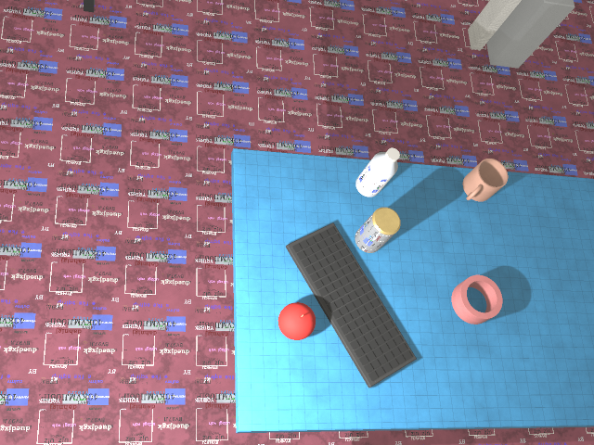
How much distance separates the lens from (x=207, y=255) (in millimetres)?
2484

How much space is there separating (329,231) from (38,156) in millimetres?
1230

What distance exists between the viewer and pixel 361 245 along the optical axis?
1696 mm

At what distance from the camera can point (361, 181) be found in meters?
1.745

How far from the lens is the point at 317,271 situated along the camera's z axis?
165.0cm

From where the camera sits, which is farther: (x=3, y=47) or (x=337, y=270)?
(x=3, y=47)

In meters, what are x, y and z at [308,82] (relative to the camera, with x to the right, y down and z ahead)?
(0.045, -0.538, 2.866)

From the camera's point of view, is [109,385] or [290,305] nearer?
[290,305]

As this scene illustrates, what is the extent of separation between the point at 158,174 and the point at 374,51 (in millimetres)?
1057

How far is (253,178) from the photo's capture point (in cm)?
171.3

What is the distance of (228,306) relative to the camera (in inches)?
95.87

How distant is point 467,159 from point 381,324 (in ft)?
4.757

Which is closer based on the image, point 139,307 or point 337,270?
point 337,270

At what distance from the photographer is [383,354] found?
5.297 feet

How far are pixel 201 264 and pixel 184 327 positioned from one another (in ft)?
0.730

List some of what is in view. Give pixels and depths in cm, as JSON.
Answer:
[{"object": "bottle", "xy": [378, 172], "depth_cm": 167.3}]

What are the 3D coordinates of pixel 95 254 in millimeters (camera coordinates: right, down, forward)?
(-647, 103, 2384)

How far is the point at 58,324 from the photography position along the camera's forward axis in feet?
7.443
